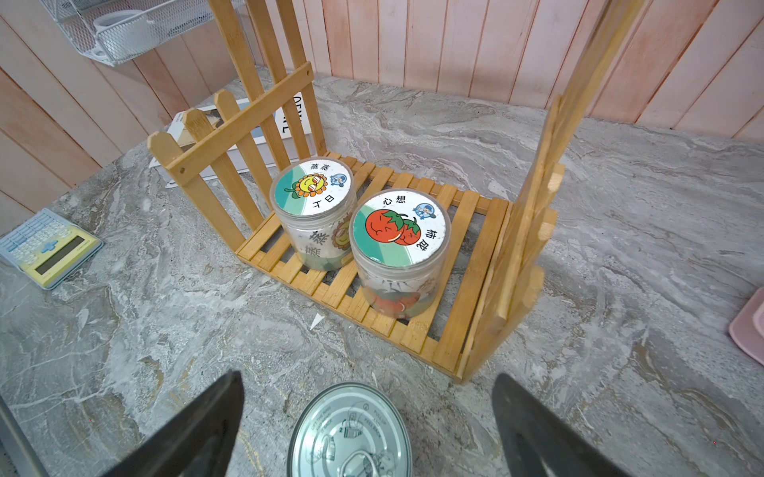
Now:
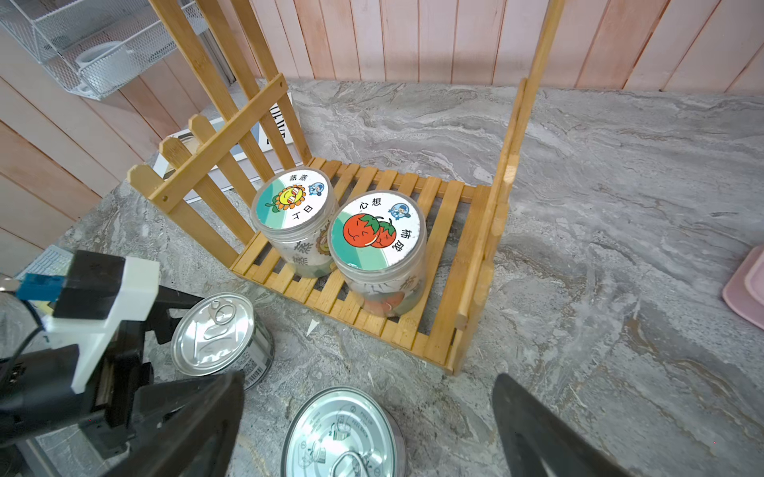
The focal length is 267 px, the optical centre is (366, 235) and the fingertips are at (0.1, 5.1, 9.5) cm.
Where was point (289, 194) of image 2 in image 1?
[310, 182]
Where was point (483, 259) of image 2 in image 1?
[522, 264]
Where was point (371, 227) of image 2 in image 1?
[395, 223]
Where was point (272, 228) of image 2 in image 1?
[291, 214]
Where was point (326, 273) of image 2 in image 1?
[336, 268]
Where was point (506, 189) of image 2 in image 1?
[549, 196]
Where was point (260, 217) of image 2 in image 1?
[279, 201]
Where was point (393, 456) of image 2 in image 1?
[407, 459]
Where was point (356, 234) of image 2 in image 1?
[379, 229]
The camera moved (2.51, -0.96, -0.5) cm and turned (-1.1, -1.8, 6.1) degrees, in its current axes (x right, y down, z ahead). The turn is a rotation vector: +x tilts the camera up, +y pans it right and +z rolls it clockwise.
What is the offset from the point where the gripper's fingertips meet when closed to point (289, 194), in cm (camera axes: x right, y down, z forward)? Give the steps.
In image 1: (310, 182)
Lens distortion: small
Corrected for the turn = (310, 182) rotated by (1.1, 1.8, -6.1) degrees = (313, 183)
Parallax in x = 313 − 289 = 24 px
Pixels from centre = 313 − 366 = -53 px
Depth = (focal length × move right − pixels from centre × move ahead) / parallax = (267 × 2.51 − (-53) × (-0.5)) / 24 = (670.17 − 26.5) / 24 = 643.67 / 24 = 26.8 cm
Right of the camera ≈ -7.7 cm
Down from the camera ≈ -3.8 cm
Offset = (right, down, depth) − fingertips = (-7.7, -3.8, 26.8) − (0.1, 5.1, 9.5) = (-7.8, -8.9, 17.3) cm
Would closing now pinch that exact spot? no
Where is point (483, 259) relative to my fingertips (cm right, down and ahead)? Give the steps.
In image 1: (522, 264)
Lens distortion: small
Corrected for the turn = (522, 264) rotated by (1.1, 1.8, -6.1) degrees = (535, 242)
Parallax in x = 535 − 483 = 52 px
Pixels from centre = 535 − 366 = 169 px
Depth = (focal length × move right − pixels from centre × move ahead) / parallax = (267 × 2.51 − 169 × (-0.5)) / 52 = (670.17 − (-84.5)) / 52 = 754.67 / 52 = 14.5 cm
Right of the camera = (x − centre x) × depth / focal length = (483 − 366) × 14.5 / 267 = 6.4 cm
Down from the camera = (y − centre y) × depth / focal length = (259 − 235) × 14.5 / 267 = 1.3 cm
Offset = (right, down, depth) − fingertips = (6.4, 1.3, 14.5) − (0.1, 5.1, 9.5) = (6.3, -3.8, 5.0) cm
Would closing now pinch that exact spot? no
